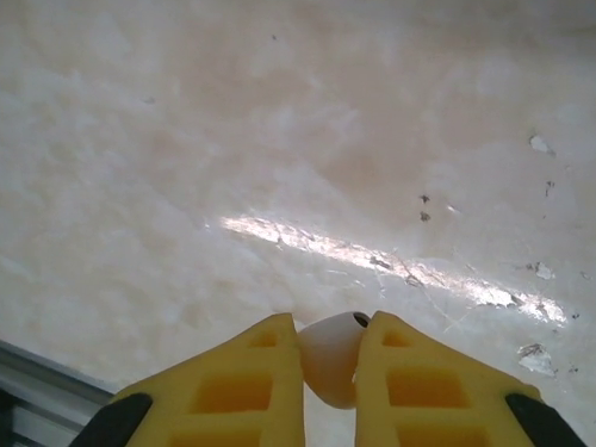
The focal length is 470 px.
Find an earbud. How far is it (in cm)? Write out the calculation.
Location: (328, 362)
Edges: (321, 398), (336, 314)
Span in the image = sqrt((336 - 321)^2 + (398 - 314)^2) = 85 px
Real span ≈ 1.6 cm
Depth = focal length * real span / span in the image = 470 * 1.6 / 85 = 8.8 cm
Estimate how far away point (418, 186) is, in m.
0.204
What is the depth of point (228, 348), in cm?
7.7
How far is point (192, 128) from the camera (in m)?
0.227
